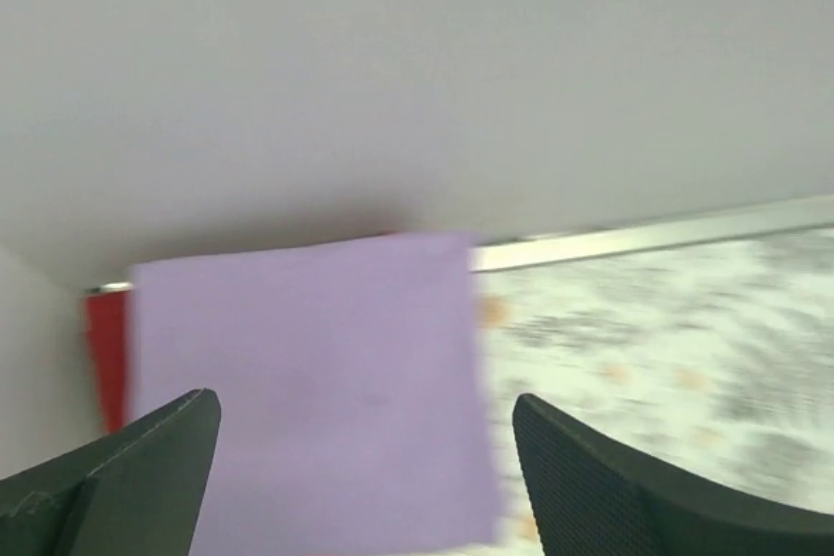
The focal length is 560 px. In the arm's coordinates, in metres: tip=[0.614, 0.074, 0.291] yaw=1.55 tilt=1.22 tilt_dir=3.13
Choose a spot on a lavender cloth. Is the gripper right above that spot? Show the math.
Lavender cloth: at (335, 348)
Spot straight below the gripper: (370, 479)
Offset right in the picture ≈ -0.023 m
Offset up in the picture ≈ 0.082 m
Picture right, in the arm's axes = (cos(yaw), sin(yaw)) = (cos(1.55), sin(1.55)) = (0.021, 1.000)
Picture up, in the arm's axes = (-sin(yaw), cos(yaw)) = (-1.000, 0.021)
Move = offset right · picture right + offset up · picture up = -0.023 · (0.021, 1.000) + 0.082 · (-1.000, 0.021) = (-0.082, -0.021) m
Goal = tip + move = (0.614, 0.074) + (-0.082, -0.021) = (0.532, 0.053) m
Distance to move = √((-0.082)² + (-0.021)²) = 0.085 m
Lined up (within 0.02 m)? 0.085 ≥ 0.02, so no
